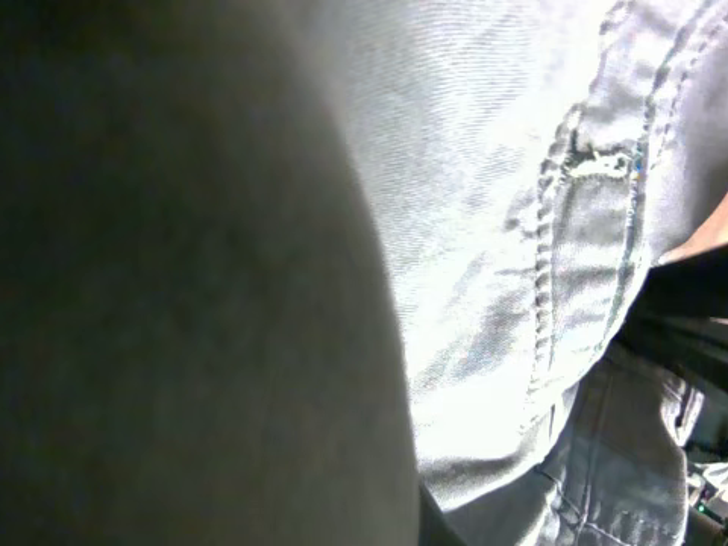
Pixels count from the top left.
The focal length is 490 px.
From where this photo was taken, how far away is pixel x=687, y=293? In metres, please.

about 0.168 m

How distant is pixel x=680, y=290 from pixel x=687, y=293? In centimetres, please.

about 0.3 cm

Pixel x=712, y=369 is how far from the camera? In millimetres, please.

about 173 mm

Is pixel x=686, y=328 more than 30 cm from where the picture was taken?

no

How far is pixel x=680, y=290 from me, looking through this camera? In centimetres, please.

about 17.0 cm

